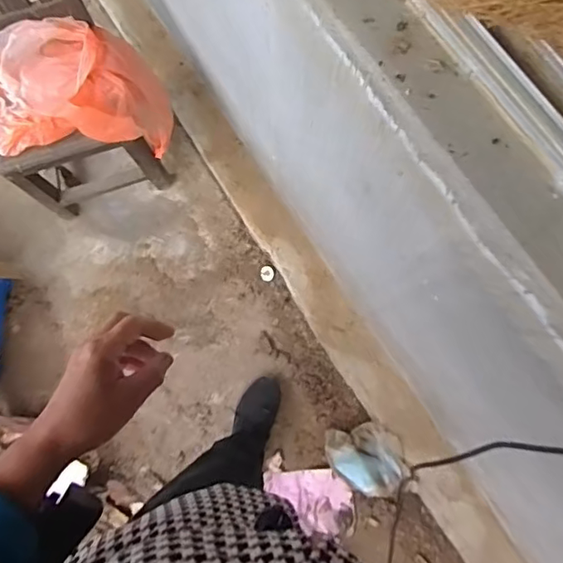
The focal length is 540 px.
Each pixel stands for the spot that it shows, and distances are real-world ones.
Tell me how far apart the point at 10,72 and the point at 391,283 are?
89.5cm

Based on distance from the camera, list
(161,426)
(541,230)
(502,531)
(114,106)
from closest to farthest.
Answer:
(541,230)
(114,106)
(502,531)
(161,426)

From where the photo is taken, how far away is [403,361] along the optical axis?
3.817 feet

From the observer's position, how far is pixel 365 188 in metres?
0.732

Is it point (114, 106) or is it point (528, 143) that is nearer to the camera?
point (528, 143)

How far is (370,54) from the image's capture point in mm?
503

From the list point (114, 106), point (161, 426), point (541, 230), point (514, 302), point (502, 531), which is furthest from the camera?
point (161, 426)

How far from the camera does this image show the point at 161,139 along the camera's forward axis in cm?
121.0

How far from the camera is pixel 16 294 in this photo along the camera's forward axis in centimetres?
136.5

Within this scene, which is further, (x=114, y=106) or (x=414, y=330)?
(x=114, y=106)

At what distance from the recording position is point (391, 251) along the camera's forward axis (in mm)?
791

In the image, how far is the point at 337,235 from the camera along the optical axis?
1.041m

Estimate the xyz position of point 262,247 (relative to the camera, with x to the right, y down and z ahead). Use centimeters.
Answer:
(-4.9, -9.0, 136.6)

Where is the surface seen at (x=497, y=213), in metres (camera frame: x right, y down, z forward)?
(0.190, -0.061, 0.476)

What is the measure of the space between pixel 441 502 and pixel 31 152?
3.792 feet

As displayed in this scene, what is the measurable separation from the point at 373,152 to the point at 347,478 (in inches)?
34.55

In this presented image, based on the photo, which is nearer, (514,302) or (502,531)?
(514,302)

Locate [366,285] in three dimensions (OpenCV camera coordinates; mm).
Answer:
(168, 5, 1075)

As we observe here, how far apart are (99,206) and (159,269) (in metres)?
0.237

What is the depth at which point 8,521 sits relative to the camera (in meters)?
0.377

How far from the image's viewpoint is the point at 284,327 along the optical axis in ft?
4.496

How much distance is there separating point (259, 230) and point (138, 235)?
0.328 meters

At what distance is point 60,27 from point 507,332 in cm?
105.7
